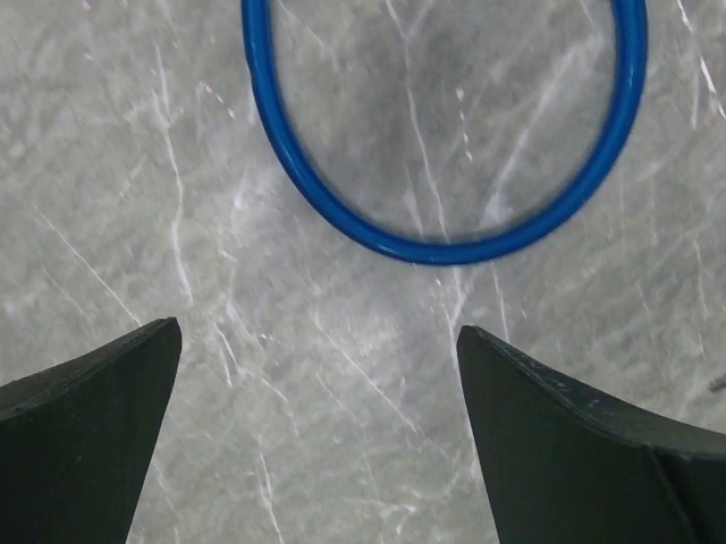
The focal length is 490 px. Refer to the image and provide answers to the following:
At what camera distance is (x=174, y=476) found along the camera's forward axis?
30.6cm

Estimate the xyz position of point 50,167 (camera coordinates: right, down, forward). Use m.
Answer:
(-0.164, -0.055, 0.247)

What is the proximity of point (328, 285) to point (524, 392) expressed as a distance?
177 mm

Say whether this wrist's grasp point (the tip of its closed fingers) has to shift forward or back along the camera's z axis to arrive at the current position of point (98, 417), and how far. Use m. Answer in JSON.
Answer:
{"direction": "back", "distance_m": 0.052}

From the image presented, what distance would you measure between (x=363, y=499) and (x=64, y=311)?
0.704ft

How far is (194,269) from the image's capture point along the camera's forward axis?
26.4 cm

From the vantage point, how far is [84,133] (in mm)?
241

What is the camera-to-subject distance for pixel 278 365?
0.281 meters

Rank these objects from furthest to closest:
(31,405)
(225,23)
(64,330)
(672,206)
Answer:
(64,330), (672,206), (225,23), (31,405)

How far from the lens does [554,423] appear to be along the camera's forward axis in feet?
0.280

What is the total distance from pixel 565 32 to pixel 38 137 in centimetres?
26.4

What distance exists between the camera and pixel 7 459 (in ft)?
0.228

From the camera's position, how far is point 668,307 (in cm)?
27.0

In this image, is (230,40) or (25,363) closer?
(230,40)

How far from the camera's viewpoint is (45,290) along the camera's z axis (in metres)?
0.267

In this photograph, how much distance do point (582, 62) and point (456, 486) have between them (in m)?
0.247

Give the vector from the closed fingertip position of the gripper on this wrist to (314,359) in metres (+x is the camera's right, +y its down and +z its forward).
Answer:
(-0.014, 0.032, 0.131)

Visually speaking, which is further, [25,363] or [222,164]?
[25,363]

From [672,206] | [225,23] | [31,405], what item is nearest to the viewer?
[31,405]

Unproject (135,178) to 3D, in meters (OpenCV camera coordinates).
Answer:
(-0.119, -0.049, 0.249)

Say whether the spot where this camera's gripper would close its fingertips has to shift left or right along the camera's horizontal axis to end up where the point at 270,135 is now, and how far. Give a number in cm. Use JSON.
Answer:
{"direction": "left", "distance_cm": 3.1}

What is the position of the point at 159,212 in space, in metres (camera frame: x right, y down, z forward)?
(-0.108, -0.032, 0.254)

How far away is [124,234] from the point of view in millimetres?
258

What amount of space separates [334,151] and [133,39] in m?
0.110

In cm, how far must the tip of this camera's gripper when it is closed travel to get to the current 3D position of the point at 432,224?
12.6

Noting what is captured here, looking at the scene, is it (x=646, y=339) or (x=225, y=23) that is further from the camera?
(x=646, y=339)

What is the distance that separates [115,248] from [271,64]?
0.130 metres
